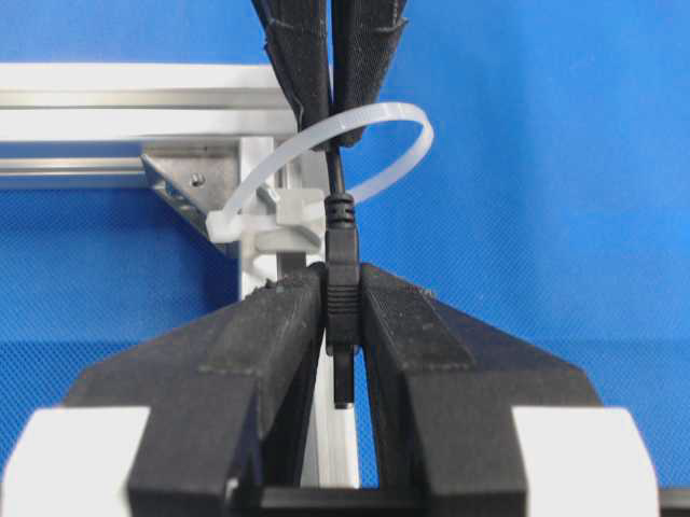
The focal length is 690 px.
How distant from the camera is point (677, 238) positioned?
244 mm

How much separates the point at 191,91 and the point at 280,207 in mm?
55

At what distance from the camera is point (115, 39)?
25.8cm

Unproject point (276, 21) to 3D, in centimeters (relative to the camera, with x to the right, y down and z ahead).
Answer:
(-1.1, -4.7, 13.8)

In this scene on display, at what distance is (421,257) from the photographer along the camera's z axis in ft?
0.752

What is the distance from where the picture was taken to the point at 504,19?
0.933ft

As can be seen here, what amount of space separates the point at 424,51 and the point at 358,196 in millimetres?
105

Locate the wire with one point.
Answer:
[342, 270]

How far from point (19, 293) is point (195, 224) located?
0.187ft

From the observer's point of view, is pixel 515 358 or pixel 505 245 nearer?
pixel 515 358

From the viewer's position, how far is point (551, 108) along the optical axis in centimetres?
26.5

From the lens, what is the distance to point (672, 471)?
0.672 ft

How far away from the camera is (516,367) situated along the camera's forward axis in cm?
7.7

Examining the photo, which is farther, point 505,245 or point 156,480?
point 505,245

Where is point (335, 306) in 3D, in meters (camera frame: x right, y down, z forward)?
(0.001, 0.011, 0.146)

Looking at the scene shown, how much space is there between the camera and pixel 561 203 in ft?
0.805

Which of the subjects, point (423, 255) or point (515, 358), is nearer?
point (515, 358)

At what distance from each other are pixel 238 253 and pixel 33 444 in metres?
0.133
